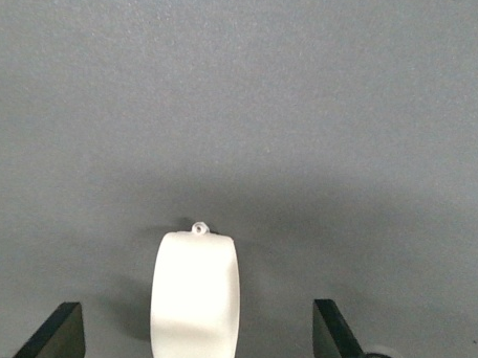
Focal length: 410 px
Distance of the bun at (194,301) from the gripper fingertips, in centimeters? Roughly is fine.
About 1 cm from the bun at (194,301).

